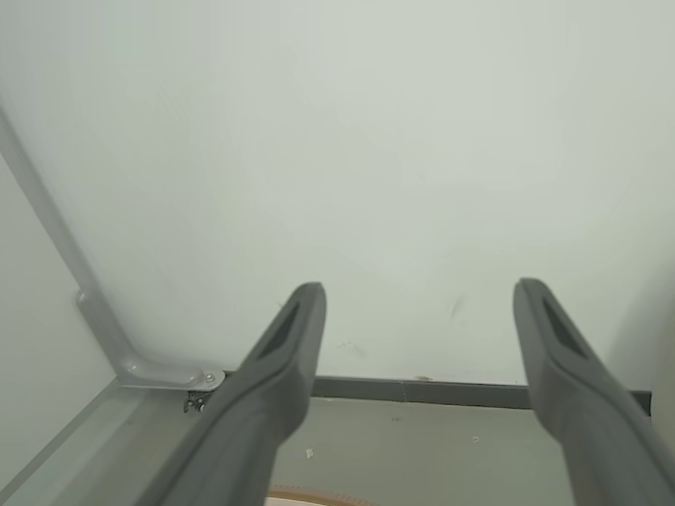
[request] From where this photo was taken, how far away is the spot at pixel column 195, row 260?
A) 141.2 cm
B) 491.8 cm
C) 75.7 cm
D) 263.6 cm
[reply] C) 75.7 cm
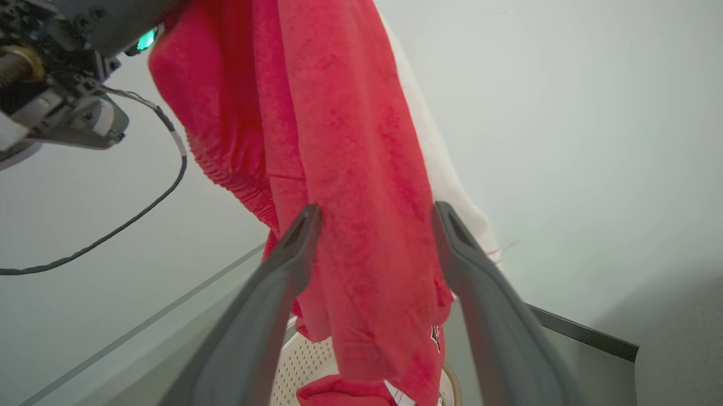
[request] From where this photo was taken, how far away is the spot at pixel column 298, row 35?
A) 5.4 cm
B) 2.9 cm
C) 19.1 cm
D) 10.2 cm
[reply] D) 10.2 cm
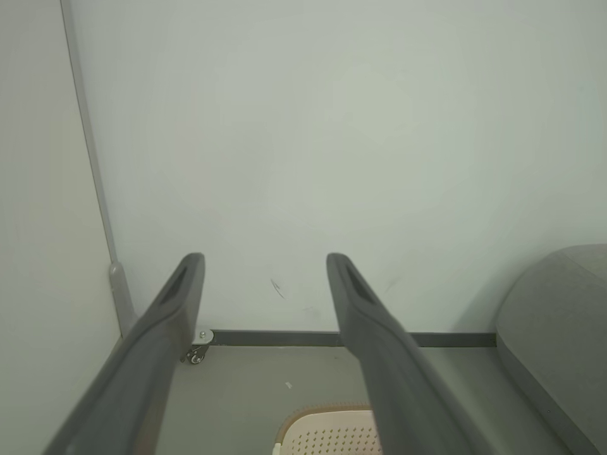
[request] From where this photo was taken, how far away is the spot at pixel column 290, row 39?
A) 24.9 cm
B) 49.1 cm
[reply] B) 49.1 cm
